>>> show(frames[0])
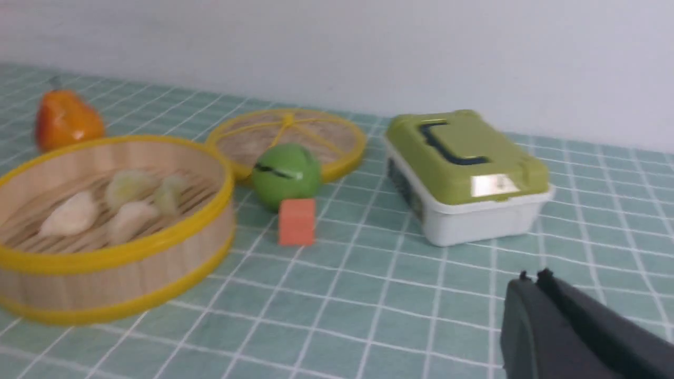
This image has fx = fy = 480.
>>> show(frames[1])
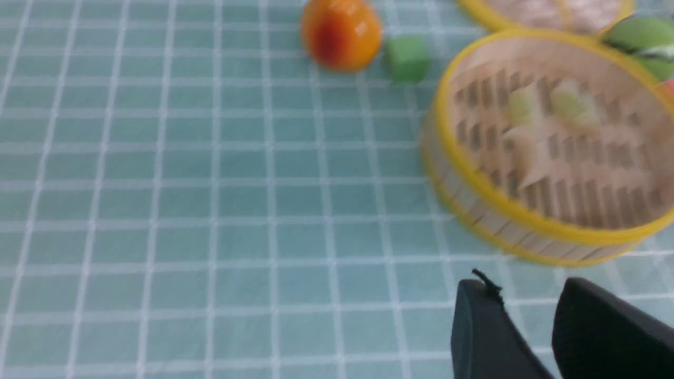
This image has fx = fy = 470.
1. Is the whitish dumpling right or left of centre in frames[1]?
right
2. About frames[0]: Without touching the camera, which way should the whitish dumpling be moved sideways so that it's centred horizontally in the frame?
right
